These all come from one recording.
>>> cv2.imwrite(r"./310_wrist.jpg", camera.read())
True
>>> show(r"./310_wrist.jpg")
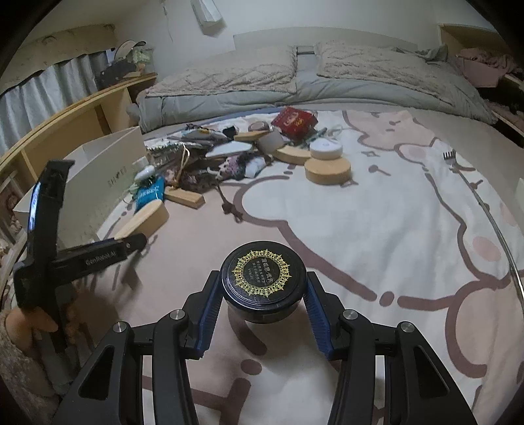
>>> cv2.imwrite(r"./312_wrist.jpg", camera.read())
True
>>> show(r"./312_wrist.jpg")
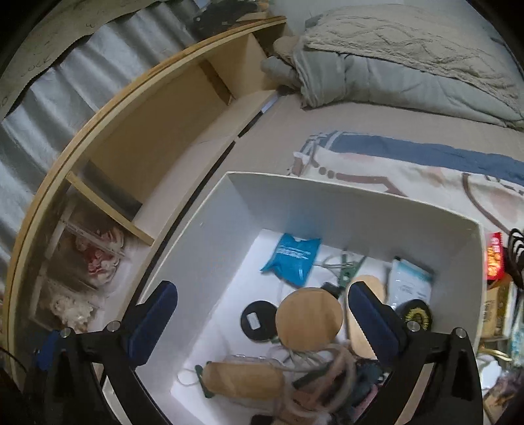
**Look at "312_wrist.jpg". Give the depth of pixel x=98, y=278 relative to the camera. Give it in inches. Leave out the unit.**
14.2

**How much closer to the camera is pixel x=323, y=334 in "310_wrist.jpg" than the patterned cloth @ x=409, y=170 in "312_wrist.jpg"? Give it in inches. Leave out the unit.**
6.7

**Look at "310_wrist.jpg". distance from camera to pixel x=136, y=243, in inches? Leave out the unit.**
7.7

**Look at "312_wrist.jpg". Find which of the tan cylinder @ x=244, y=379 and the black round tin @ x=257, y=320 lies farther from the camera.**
black round tin

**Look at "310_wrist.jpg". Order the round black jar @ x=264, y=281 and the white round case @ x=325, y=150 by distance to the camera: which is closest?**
round black jar

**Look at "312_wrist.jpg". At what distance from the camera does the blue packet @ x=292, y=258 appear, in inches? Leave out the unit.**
9.5

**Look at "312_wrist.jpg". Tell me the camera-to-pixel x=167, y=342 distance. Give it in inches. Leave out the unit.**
7.5

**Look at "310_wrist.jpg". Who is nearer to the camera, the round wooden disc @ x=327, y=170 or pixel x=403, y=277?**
pixel x=403, y=277

